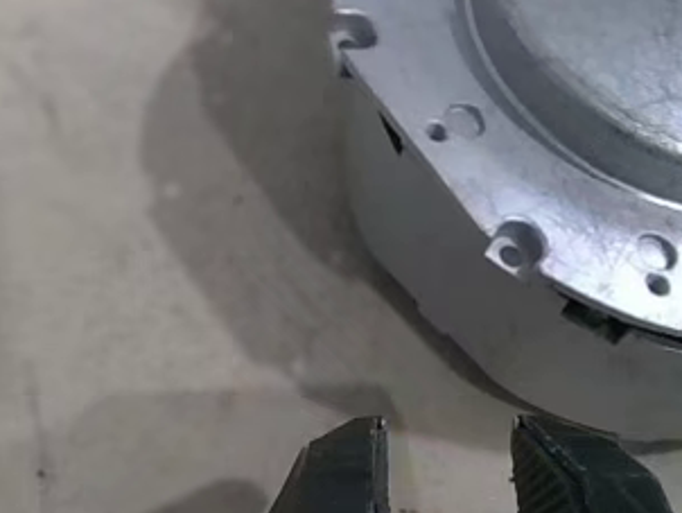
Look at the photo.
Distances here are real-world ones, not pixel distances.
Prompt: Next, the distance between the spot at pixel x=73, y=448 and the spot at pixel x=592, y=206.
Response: 7.2 cm

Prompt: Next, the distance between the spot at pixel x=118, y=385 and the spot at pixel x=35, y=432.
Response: 1.2 cm

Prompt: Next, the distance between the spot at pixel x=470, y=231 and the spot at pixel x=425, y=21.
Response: 3.2 cm

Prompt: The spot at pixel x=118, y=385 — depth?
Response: 11.9 cm

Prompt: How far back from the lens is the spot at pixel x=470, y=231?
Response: 10.5 cm

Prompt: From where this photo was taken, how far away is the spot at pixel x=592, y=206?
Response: 10.8 cm

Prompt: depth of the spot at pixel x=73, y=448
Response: 11.3 cm

